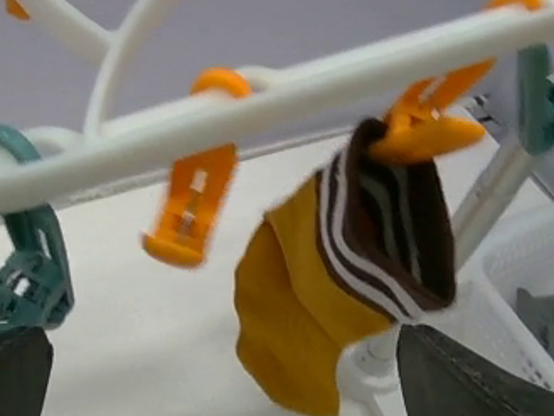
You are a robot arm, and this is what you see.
Of pixel x=207, y=12 and pixel x=334, y=122, which has the smaller depth?

pixel x=207, y=12

is pixel x=413, y=16 closer than 1.5 m to the camera
(Y/N)

Y

What depth would a depth sensor at the camera report for pixel x=189, y=334? Give it in meters.

0.555

